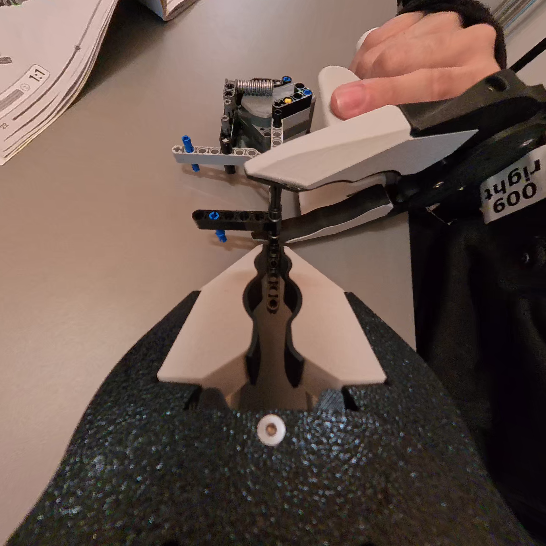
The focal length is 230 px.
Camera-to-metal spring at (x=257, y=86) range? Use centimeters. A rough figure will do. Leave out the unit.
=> 16
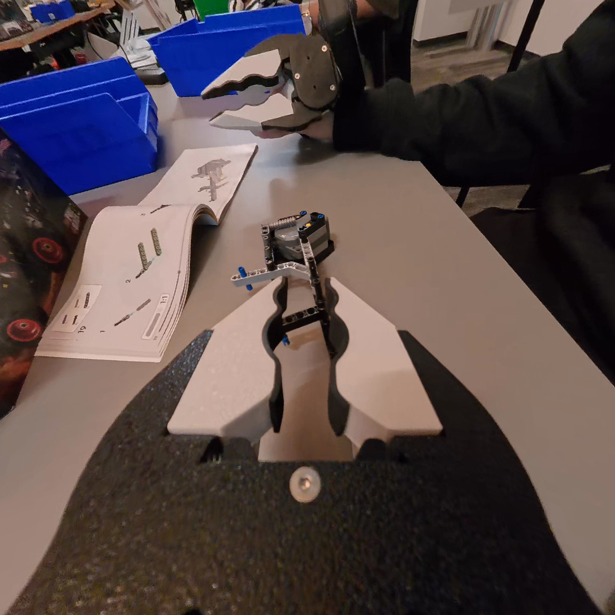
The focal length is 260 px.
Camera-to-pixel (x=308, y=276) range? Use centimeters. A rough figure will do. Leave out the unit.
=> 21
